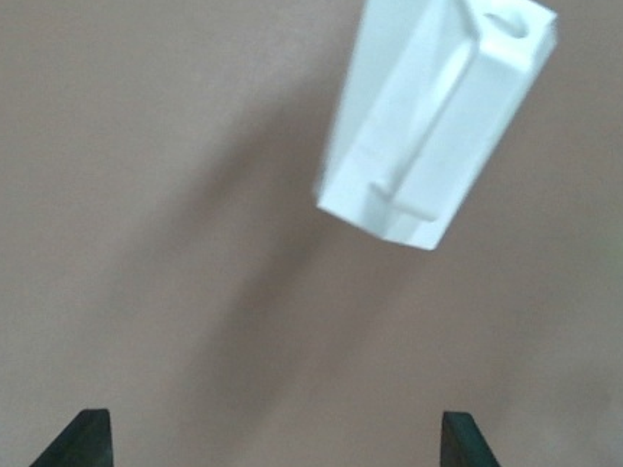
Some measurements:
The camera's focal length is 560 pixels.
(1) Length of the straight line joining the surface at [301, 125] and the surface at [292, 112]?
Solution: ~0.7 inches
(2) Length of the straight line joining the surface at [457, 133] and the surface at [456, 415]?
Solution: ~5.1 inches
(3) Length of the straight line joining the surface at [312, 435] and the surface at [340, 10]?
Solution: ~19.0 inches
